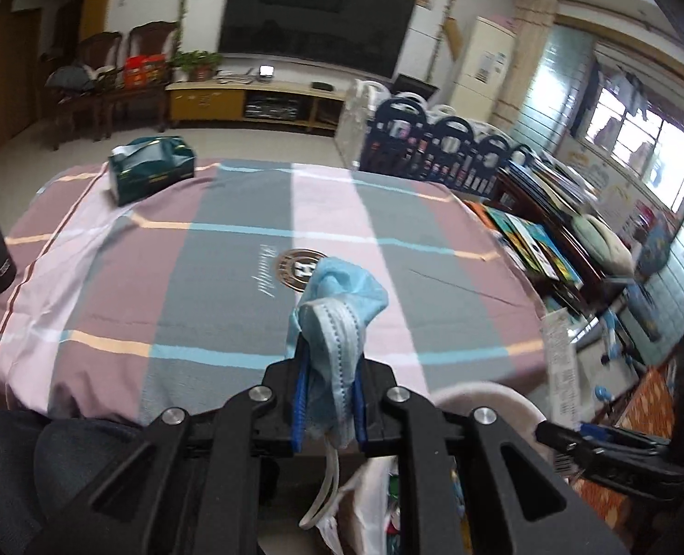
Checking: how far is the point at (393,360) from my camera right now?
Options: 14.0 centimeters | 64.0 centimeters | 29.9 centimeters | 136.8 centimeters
29.9 centimeters
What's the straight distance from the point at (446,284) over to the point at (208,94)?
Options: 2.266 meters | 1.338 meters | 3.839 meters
2.266 meters
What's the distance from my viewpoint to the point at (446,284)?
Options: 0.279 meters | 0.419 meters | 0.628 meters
0.419 meters
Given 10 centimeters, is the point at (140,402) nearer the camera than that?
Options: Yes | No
No
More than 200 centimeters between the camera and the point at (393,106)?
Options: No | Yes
No
